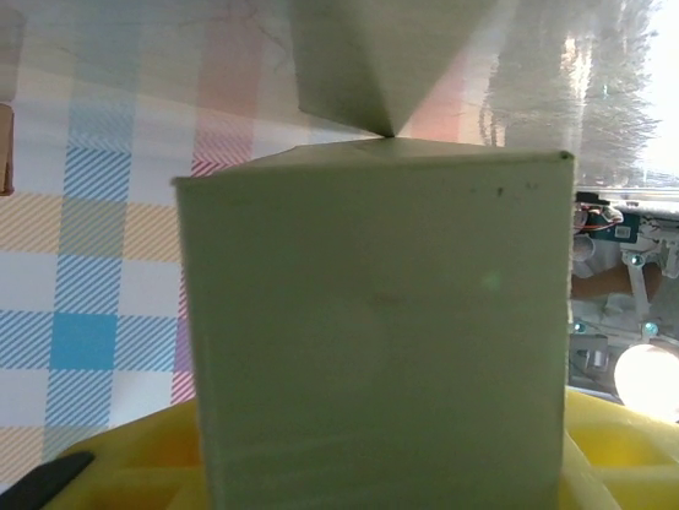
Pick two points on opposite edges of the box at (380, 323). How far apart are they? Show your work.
Real size ≈ 4.1 cm
Edge pixels: (190, 323), (566, 323)
Apparent size = 566 − 190 = 376 px
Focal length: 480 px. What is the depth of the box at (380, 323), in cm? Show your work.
Depth = focal length × real size / apparent size = 480 × 4.1 / 376 = 5.2 cm
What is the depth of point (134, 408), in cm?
75.4
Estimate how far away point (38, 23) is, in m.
0.086
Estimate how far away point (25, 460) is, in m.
0.721
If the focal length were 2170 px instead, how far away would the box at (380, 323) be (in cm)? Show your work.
Depth = focal length × real size / apparent size = 2170 × 4.1 / 376 = 23.7 cm
